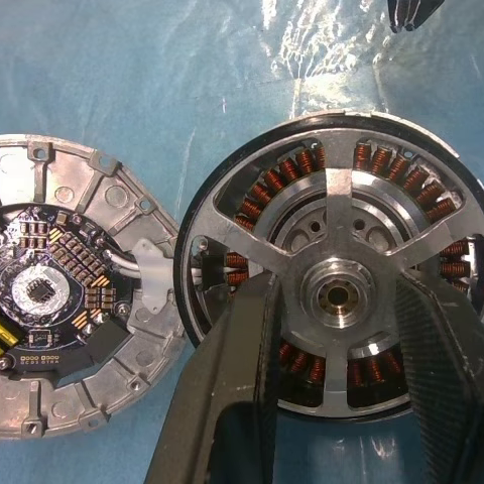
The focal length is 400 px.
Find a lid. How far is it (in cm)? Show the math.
Location: (54, 304)
Opposite edges: (76, 144), (76, 429)
Span in pixels = 429 − 144 = 285 px
True span ≈ 9.1 cm
Distance from the camera = focal length × true span / span in pixels = 400 × 9.1 / 285 = 12.8 cm
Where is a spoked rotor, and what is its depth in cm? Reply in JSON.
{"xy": [341, 235], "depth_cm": 10.1}
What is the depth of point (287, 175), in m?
0.11
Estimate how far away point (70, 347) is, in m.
0.13
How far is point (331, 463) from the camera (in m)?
0.13
